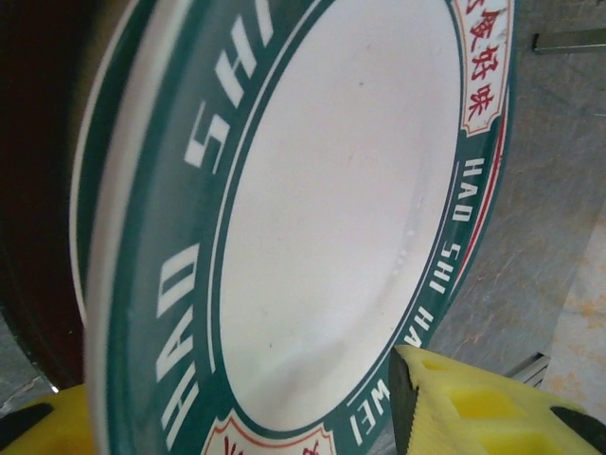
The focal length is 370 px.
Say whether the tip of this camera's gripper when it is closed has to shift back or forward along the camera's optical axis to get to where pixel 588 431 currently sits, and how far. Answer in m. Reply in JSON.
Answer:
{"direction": "back", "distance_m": 0.038}

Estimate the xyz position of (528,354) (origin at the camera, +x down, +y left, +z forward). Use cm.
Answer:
(17.9, -32.9, 52.7)

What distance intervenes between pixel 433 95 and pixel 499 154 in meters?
0.055

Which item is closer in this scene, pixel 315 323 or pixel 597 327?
pixel 315 323

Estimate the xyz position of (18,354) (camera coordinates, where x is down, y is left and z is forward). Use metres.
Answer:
(0.035, 0.078, 0.103)

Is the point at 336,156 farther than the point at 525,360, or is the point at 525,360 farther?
the point at 525,360

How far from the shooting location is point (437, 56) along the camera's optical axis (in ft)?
0.409

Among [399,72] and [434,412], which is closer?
[434,412]

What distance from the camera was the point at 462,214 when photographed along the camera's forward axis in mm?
173

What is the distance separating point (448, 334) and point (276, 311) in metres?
0.241

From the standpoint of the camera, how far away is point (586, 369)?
61.2 centimetres

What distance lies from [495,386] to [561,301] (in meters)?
0.621

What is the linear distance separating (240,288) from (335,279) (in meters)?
0.045

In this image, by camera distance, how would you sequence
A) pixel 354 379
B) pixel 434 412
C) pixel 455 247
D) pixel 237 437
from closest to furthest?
pixel 434 412 < pixel 237 437 < pixel 354 379 < pixel 455 247

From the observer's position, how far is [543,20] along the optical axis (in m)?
0.245

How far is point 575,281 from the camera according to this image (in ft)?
2.047

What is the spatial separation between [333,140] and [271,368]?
7.1 cm

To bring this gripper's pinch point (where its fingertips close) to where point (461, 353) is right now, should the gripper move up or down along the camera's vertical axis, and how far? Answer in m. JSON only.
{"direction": "down", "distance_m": 0.080}

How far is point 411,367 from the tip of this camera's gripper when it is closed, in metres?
0.028

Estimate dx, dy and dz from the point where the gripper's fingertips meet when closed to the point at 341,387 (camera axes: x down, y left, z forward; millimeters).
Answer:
(24, -15, 44)

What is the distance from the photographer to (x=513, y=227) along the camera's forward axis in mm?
326

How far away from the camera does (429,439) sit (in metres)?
0.064

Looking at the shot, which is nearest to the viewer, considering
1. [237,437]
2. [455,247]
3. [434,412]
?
[434,412]

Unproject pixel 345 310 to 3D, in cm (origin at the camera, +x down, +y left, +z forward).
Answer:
(3.1, -1.7, 13.9)

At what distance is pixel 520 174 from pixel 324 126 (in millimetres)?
261

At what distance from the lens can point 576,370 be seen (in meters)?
0.622

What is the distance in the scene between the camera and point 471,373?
75 millimetres
